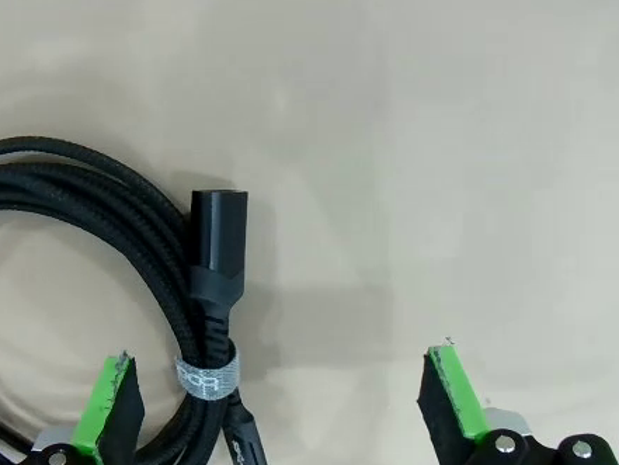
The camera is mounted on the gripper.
Find the depth of the spot at pixel 239,443. (Unit: millimetres)
=> The spot at pixel 239,443 sits about 158 millimetres away.
The spot at pixel 52,151 is how far from the camera, in millimetres?
=> Maybe 134 millimetres.
I need to know which of the spot at pixel 362,396 and the spot at pixel 180,118 is farther from the camera.
=> The spot at pixel 362,396 is more distant.
Is the spot at pixel 66,380 nearer to the point the photo was taken from than the spot at pixel 98,90? Answer yes or no.
=> no
Now find how far the spot at pixel 52,151 is from the spot at pixel 239,443. (Unit: millimetres)
=> Somewhere around 110 millimetres.
